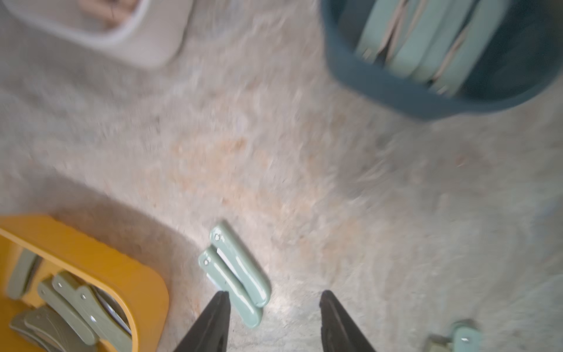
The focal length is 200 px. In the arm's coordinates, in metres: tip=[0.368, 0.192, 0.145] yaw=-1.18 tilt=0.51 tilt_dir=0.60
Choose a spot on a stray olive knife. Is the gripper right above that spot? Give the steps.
Stray olive knife: at (49, 295)
Spot straight below the gripper: (288, 236)
Error right in the picture ~ -0.300 m
Error up in the picture ~ -0.073 m
Picture right, in the arm's axes = (cos(yaw), sin(yaw)) = (cos(-1.18), sin(-1.18)) = (0.381, -0.925)
Picture up, in the arm's axes = (-sin(yaw), cos(yaw)) = (0.925, 0.381)
Move = error right * picture right + error up * picture up = -0.300 * (0.381, -0.925) + (-0.073) * (0.925, 0.381) = (-0.182, 0.250) m
Target = tip + move = (0.368, 0.192) + (-0.182, 0.250) = (0.186, 0.442) m
Distance to move = sqrt((-0.182)**2 + 0.250**2) = 0.309 m
Lined up (within 0.02 m)? 0.309 >= 0.02, so no
